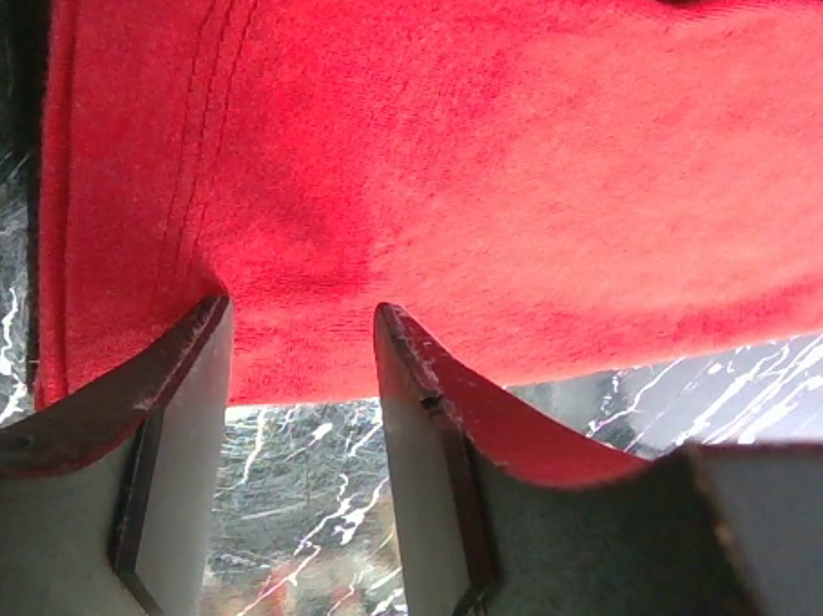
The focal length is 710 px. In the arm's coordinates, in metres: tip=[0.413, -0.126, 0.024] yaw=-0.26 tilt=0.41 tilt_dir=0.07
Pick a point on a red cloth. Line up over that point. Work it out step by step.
Red cloth: at (515, 60)
Spot straight below the gripper: (291, 294)
Error right in the image ≈ 0.044 m
Error up in the image ≈ 0.050 m
Image right, in the arm's axes = (cos(yaw), sin(yaw)) = (cos(-0.26), sin(-0.26)) = (0.966, -0.257)
Image up, in the arm's axes = (-sin(yaw), cos(yaw)) = (0.257, 0.966)
Move = error right × image right + error up × image up = 0.044 × (0.966, -0.257) + 0.050 × (0.257, 0.966) = (0.055, 0.037) m
New position = tip + move = (0.413, -0.126) + (0.055, 0.037) = (0.468, -0.089) m
Distance to move = √(0.055² + 0.037²) = 0.066 m
Already lined up (within 0.02 m)? 0.066 ≥ 0.02, so no
